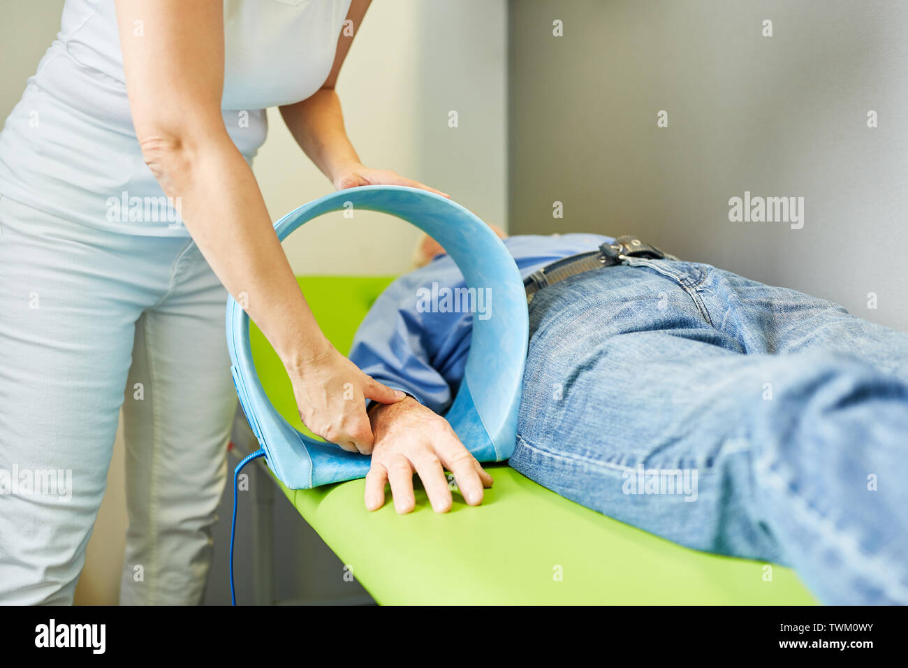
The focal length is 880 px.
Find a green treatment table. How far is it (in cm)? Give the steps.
Pixel: (503, 526)
Edges: (258, 372), (811, 604)
Size in pixels = sqrt((811 - 258)^2 + (604 - 372)^2) = 600 px
Real size ≈ 50.8 cm
Depth = focal length * real size / size in pixels = 880 * 50.8 / 600 = 74.5 cm
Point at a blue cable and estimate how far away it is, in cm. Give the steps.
Pixel: (233, 523)
Edges: (232, 604), (246, 455)
Size in pixels = sqrt((246 - 232)^2 + (604 - 455)^2) = 150 px
Real size ≈ 16.2 cm
Depth = focal length * real size / size in pixels = 880 * 16.2 / 150 = 95.0 cm
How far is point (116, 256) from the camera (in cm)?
98.2
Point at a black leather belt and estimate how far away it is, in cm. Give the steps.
Pixel: (590, 262)
Edges: (523, 284), (674, 256)
Size in pixels = sqrt((674 - 523)^2 + (284 - 256)^2) = 154 px
Real size ≈ 18.8 cm
Depth = focal length * real size / size in pixels = 880 * 18.8 / 154 = 107.4 cm
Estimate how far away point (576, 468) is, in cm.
82.1
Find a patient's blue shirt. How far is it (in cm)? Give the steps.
Pixel: (436, 332)
Edges: (366, 372), (600, 235)
Size in pixels = sqrt((600 - 366)^2 + (372 - 235)^2) = 271 px
Real size ≈ 35.2 cm
Depth = focal length * real size / size in pixels = 880 * 35.2 / 271 = 114.3 cm
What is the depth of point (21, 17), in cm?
152.4
